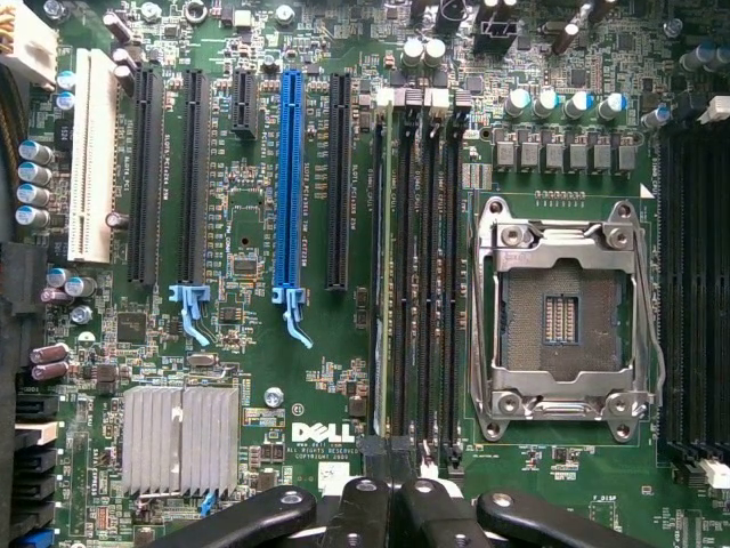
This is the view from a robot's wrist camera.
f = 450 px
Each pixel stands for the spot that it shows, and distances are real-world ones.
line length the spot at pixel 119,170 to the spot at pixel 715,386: 27.2 centimetres
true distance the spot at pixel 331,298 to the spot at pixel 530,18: 15.2 centimetres
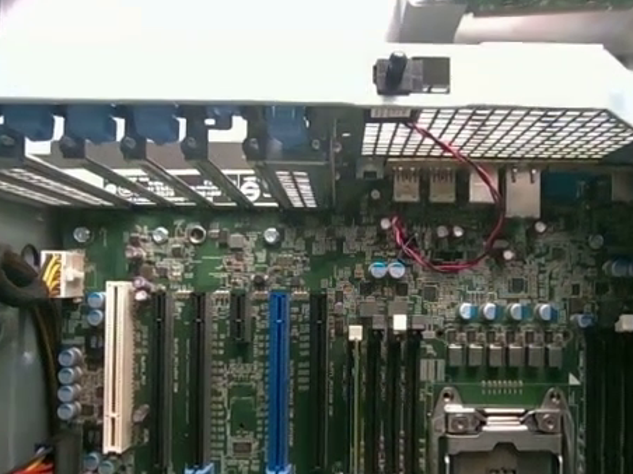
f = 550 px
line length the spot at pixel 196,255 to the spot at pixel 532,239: 17.8 centimetres
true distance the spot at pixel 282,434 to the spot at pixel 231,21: 22.6 centimetres
